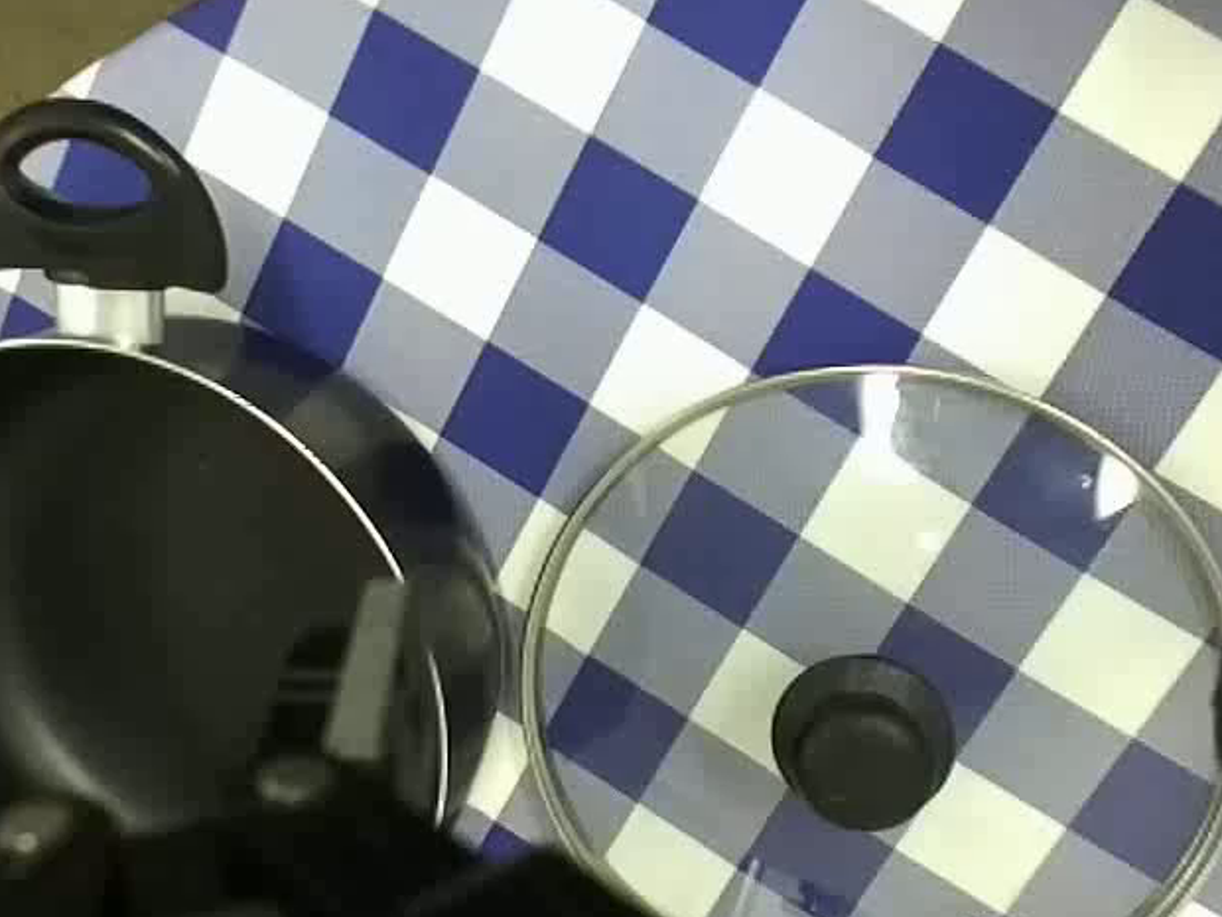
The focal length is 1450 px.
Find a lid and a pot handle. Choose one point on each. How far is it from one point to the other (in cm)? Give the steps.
Lid: pixel (883, 594), depth ≈ 50.5 cm
Pot handle: pixel (146, 245), depth ≈ 44.9 cm
Gap in the image plane ≈ 26.7 cm
Depth gap = 50.5 − 44.9 = 5.6 cm
Total distance = √(gap in the image plane² + depth gap²) = √(26.7² + 5.6²) = 27.3 cm
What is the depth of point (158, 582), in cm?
57.9
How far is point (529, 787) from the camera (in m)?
0.557
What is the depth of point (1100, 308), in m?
0.469
